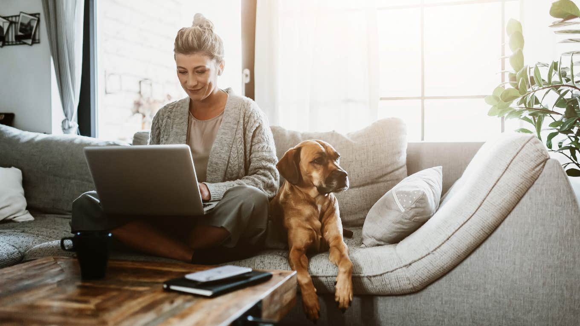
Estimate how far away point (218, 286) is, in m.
0.877
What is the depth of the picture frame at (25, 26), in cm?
312.1
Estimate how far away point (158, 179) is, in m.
1.219
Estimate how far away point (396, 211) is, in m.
1.461
